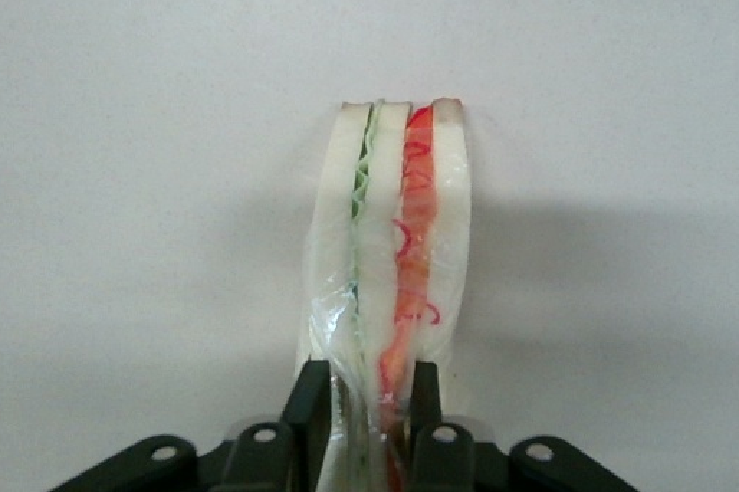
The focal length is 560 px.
<question>The tray at (122, 147): still ahead of the fingertips after they advance 120 mm in the direction they face?</question>
<answer>no</answer>
<question>Is the tool tip left of the tray at (122, 147)?</question>
<answer>no</answer>
<question>The sandwich at (396, 233) — how far ahead of the fingertips along the approach axis? No need to be exact.</question>
<answer>~14 mm</answer>
<question>how far to strafe and how far to raise or lower to aim at the sandwich at (396, 233)
No need to be exact.</question>
<answer>right 7 mm; up 44 mm</answer>
<question>wrist camera: gripper needs up or down to point at the tray at (122, 147)?</question>
<answer>up</answer>
